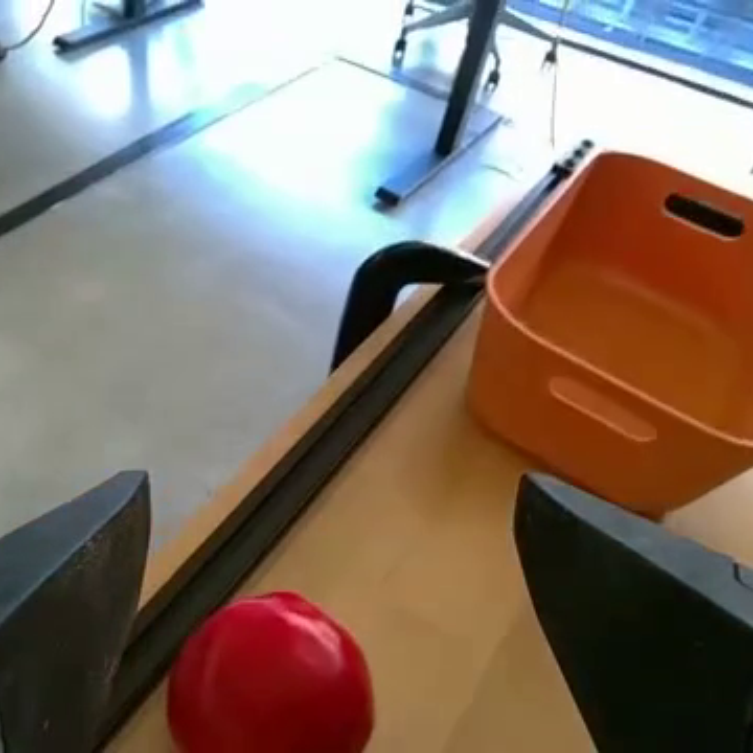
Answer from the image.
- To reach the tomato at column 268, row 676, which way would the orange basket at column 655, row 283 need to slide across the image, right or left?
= left
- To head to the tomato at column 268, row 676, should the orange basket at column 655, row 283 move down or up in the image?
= down
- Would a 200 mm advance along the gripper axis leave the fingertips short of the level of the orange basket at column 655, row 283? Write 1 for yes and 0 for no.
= 1
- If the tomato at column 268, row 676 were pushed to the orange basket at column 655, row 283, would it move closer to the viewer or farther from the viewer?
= farther
